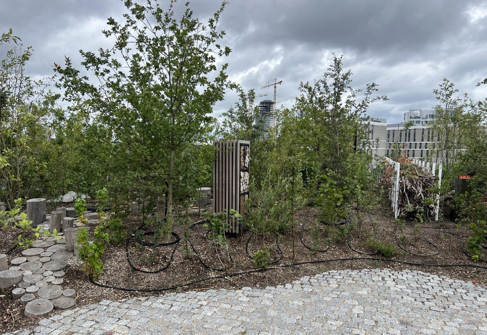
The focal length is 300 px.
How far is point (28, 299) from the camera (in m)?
3.166
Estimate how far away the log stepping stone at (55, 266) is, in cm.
394.9
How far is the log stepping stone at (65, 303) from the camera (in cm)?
312.1
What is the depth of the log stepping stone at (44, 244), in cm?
474.2
